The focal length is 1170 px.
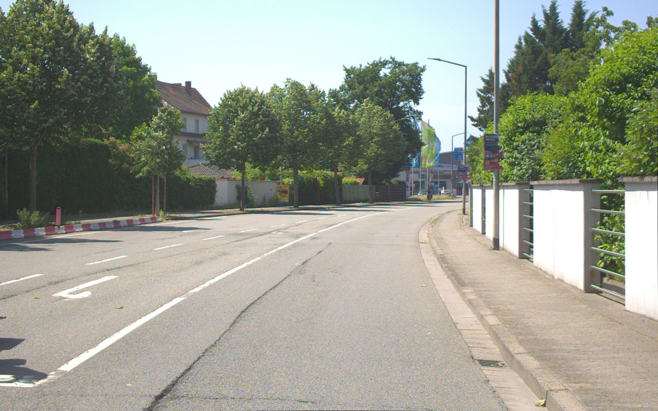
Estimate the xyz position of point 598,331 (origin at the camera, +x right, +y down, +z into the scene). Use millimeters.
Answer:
(2832, 1350, 12220)

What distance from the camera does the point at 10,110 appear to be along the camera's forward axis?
44200 millimetres

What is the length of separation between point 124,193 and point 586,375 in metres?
51.7

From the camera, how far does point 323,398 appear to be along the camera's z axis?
8754mm

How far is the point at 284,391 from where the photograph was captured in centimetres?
902

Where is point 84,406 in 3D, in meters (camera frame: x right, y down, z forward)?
(-1.70, 1.43, 8.26)

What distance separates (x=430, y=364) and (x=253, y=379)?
6.35ft

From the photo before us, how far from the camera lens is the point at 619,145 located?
1615cm

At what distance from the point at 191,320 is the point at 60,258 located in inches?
436

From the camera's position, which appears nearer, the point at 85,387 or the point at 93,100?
the point at 85,387

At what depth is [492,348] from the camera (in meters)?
11.9

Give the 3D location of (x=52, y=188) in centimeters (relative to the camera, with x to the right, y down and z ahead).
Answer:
(-1213, -57, 5200)

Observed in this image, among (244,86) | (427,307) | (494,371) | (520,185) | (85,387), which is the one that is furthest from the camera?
(244,86)

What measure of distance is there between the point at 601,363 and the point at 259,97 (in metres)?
58.2

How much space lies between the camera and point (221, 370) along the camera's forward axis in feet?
33.0

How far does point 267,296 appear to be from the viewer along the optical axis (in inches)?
656

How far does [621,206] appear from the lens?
1672 cm

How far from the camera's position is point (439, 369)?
10.5 metres

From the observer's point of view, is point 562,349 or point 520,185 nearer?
point 562,349

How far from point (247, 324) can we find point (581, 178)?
308 inches

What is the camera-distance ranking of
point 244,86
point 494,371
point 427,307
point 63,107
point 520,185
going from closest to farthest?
point 494,371 < point 427,307 < point 520,185 < point 63,107 < point 244,86

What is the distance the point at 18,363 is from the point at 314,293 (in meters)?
7.61

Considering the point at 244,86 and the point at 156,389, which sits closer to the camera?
the point at 156,389
